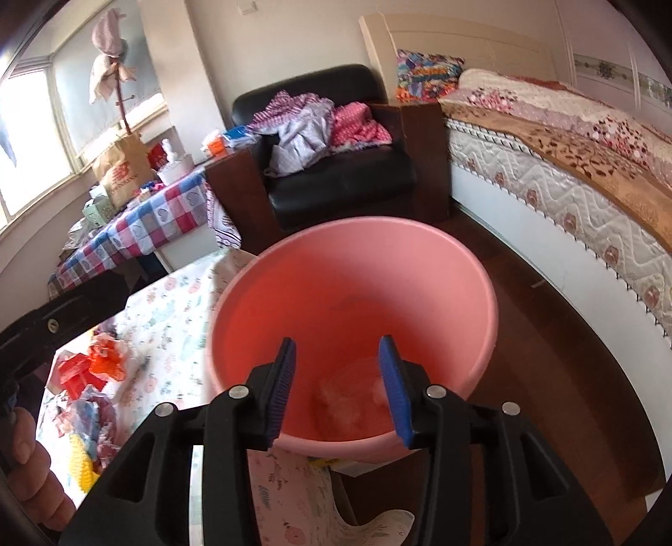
Input: Who's farther from the camera here, the pink basin at (420, 269) or point (472, 110)?
Output: point (472, 110)
Input: So how far away from us is point (248, 193) in this picture?
Output: about 849 millimetres
Input: Is it point (279, 81) or point (309, 331) that's closer to the camera?
Output: point (309, 331)
Input: Find the distance between point (516, 237) and the camera.
Output: about 725 millimetres
